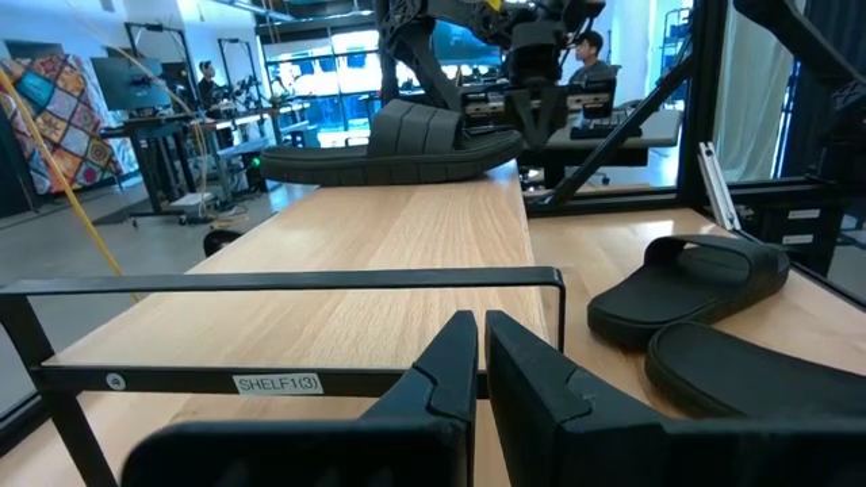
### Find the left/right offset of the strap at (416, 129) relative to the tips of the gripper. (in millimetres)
31 mm left or so.

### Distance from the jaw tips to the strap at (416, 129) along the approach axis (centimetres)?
It's 33.1 cm.

